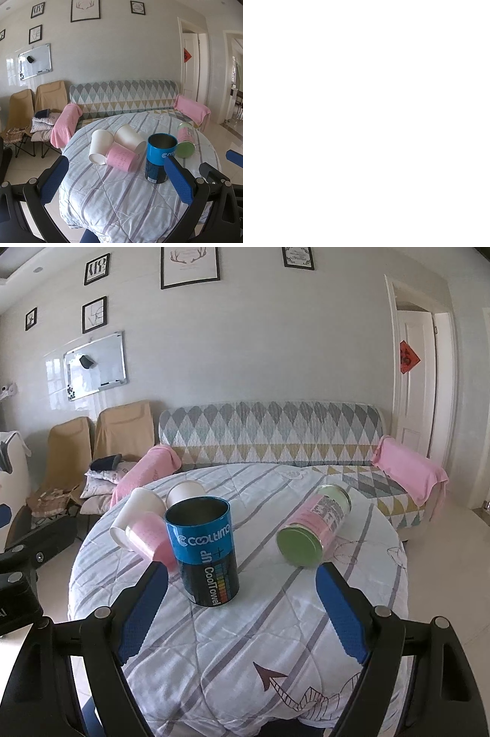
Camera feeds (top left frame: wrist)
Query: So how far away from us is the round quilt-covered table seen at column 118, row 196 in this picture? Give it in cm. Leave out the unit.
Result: 21
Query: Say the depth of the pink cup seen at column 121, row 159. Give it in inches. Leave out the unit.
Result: 10
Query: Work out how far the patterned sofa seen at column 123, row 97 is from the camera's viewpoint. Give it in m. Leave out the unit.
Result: 1.43
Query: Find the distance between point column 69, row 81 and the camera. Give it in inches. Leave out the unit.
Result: 54
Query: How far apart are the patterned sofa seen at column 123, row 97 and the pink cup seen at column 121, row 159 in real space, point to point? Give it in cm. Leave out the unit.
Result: 123
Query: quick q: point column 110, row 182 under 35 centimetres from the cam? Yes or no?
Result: Yes
